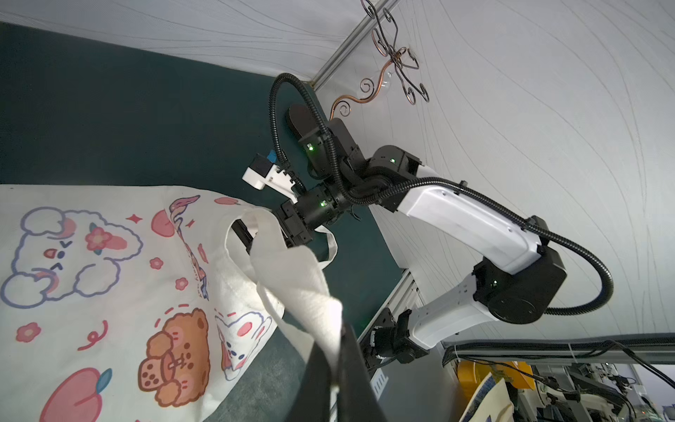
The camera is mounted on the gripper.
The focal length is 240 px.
The z-distance from the camera to the spot at pixel (382, 103) is 77 cm.
From the lens, the spot at pixel (208, 355) is about 35 cm away.
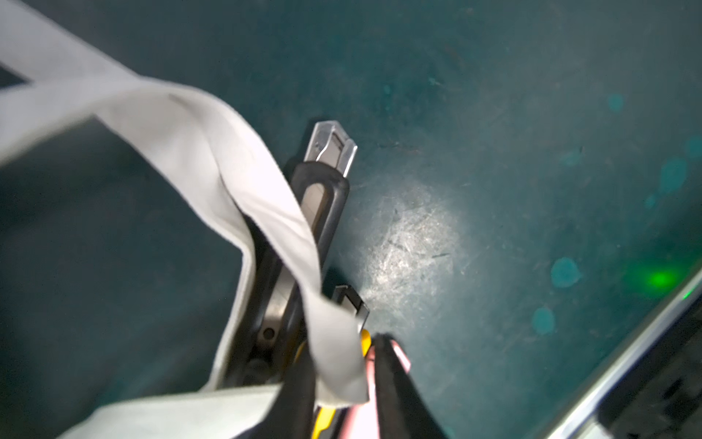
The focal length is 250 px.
The z-distance from the camera to the spot at pixel (471, 354) is 14 cm.
From the lens, the spot at pixel (325, 205) is about 11 cm away.
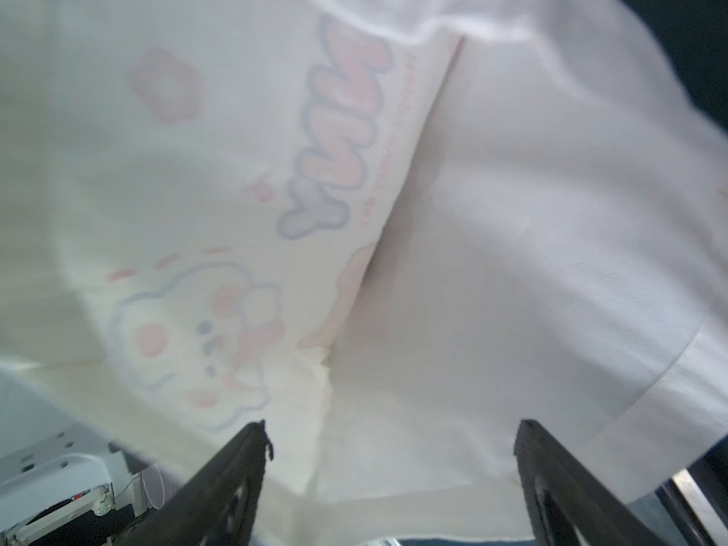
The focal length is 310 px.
The z-distance from the camera to the spot at pixel (191, 468) is 18 cm.
From the lens, the spot at pixel (563, 477) is about 7 cm away.
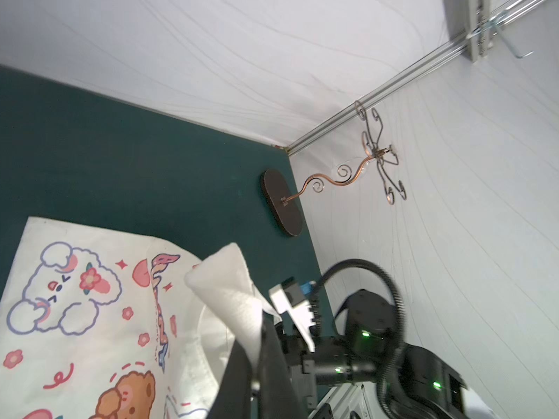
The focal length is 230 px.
The z-distance from the camera to the spot at pixel (62, 303) is 30 cm.
From the lens, the spot at pixel (419, 159) is about 70 cm away.
